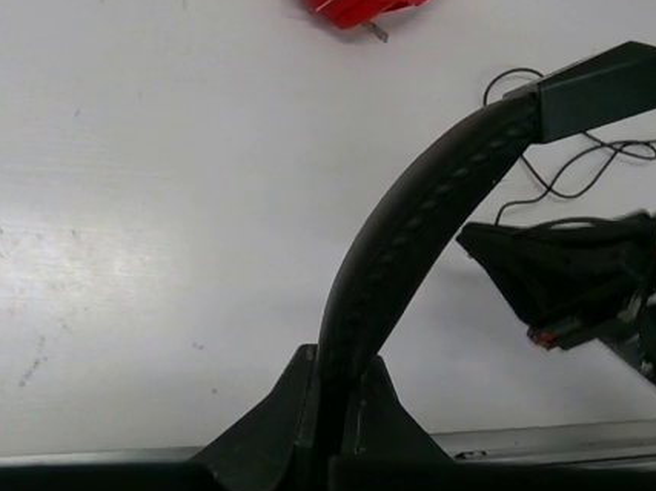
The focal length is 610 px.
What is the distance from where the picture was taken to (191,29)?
1.773 ft

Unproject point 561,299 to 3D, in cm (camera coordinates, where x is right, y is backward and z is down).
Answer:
(14.9, -37.5, 3.5)

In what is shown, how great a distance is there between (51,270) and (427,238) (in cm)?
44.4

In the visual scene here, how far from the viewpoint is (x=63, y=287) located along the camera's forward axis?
1.594ft

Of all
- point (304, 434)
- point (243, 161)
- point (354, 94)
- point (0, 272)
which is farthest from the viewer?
point (354, 94)

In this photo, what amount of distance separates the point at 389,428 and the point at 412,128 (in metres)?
0.526

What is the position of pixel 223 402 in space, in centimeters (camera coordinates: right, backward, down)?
(-8.8, -51.0, 13.4)

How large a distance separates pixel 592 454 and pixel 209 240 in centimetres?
45.2

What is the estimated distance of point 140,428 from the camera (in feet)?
1.606

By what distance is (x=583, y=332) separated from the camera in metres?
0.365

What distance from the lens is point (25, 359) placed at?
1.548 feet

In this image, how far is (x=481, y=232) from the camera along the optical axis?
40.6 cm

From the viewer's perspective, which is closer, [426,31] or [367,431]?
[367,431]

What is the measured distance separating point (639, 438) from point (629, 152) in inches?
12.63

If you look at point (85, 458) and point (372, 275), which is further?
point (85, 458)

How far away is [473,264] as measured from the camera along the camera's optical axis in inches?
23.39

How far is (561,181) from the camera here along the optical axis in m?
0.636

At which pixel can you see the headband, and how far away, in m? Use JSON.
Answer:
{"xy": [398, 233], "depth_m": 0.107}
